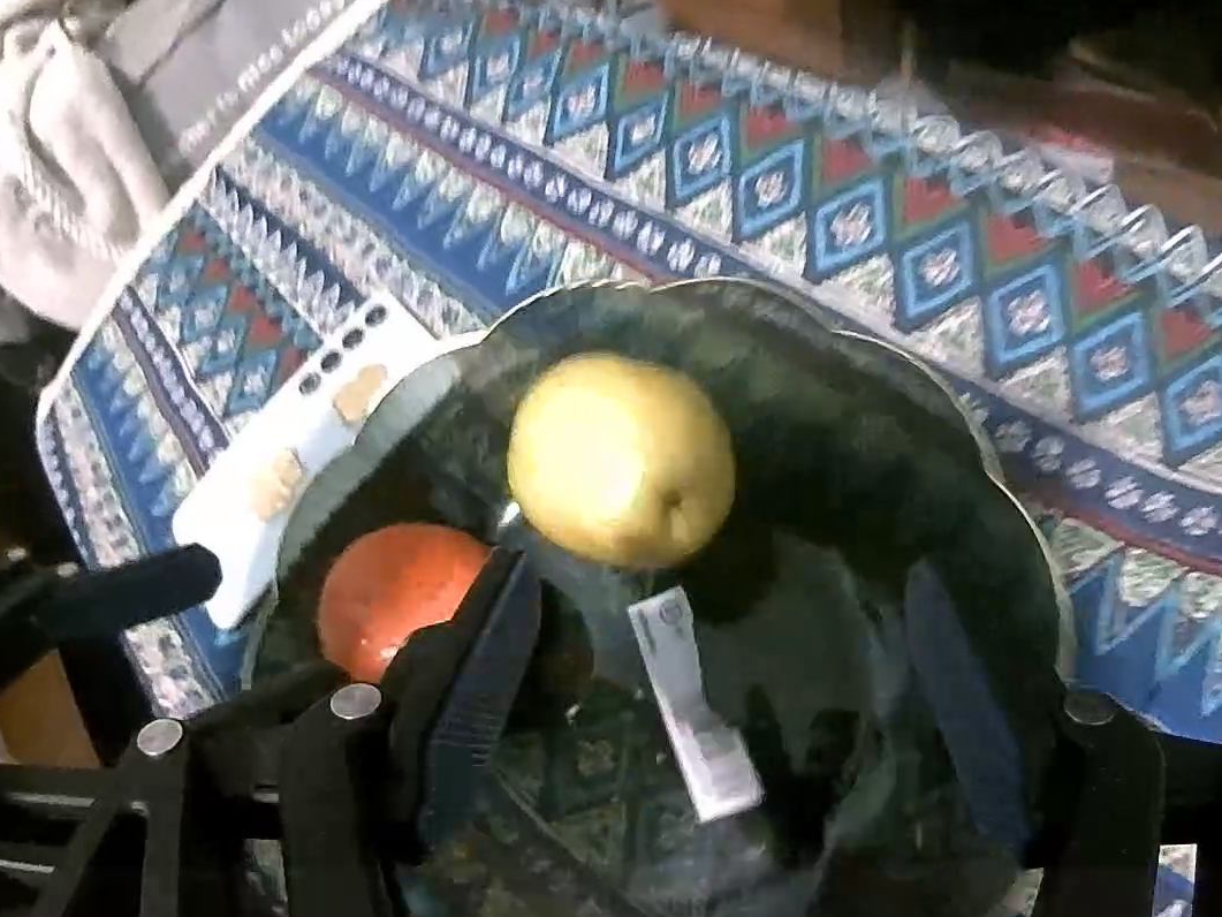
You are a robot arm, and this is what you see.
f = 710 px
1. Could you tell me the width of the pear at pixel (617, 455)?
2.6 inches
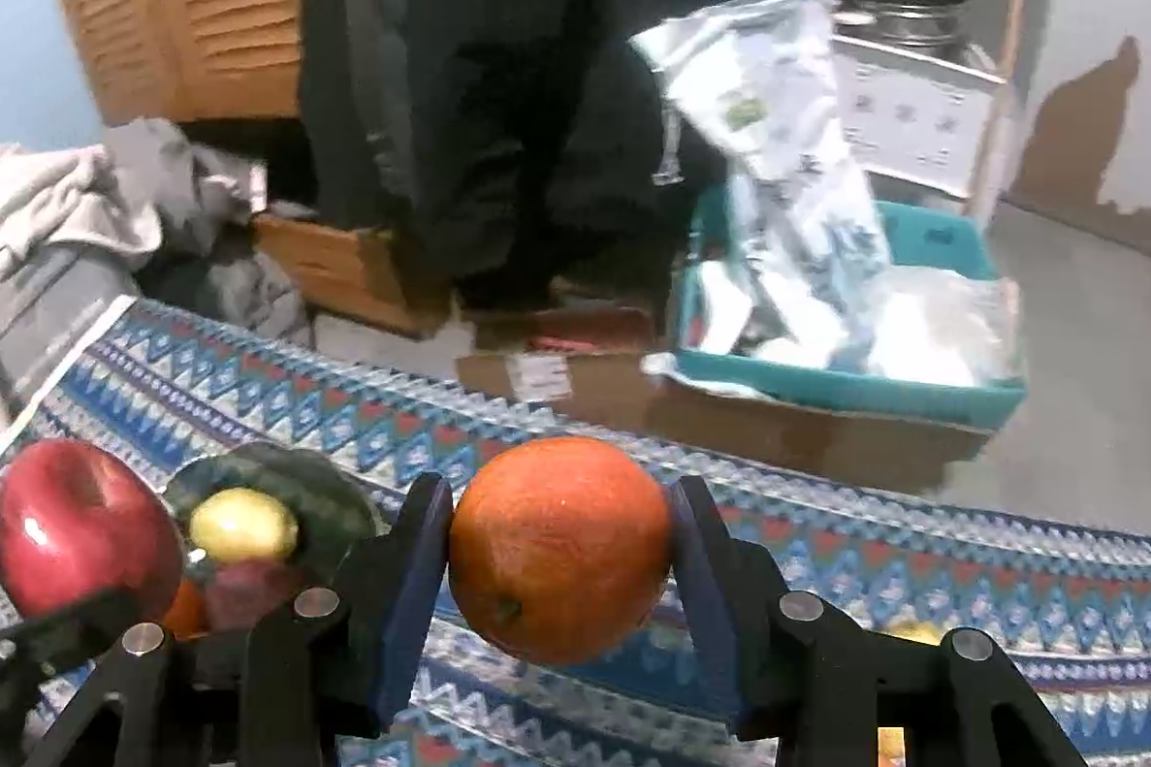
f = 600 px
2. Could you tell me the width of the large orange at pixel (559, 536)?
1.6 inches
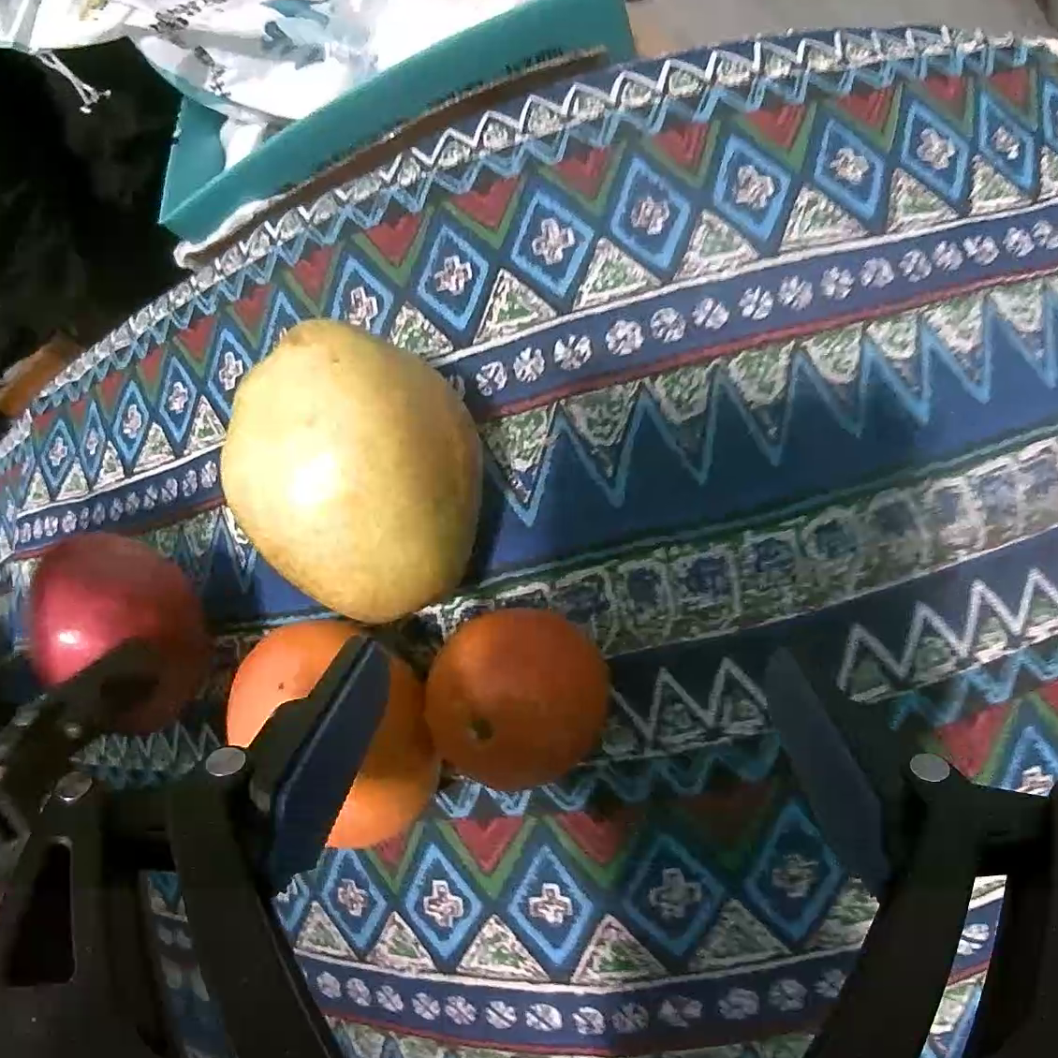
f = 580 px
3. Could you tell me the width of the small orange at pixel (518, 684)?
1.7 inches
